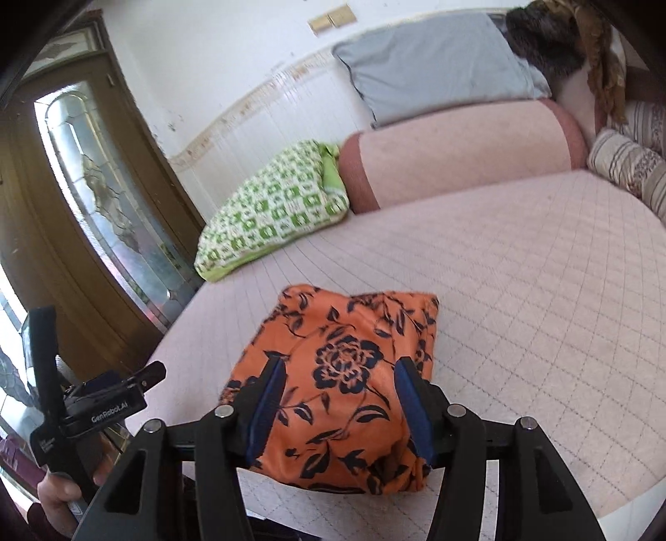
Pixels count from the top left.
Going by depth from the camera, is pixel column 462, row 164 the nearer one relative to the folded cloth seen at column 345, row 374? no
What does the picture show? A gripper reaches towards an orange cloth with a dark floral pattern on a pale quilted surface, with pillows and a wooden door behind.
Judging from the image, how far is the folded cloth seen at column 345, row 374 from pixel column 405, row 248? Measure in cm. 31.0 cm
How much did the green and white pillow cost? The photo doesn't show what the pillow cost.
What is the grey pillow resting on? a pink bolster cushion
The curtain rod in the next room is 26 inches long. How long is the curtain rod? 26 inches
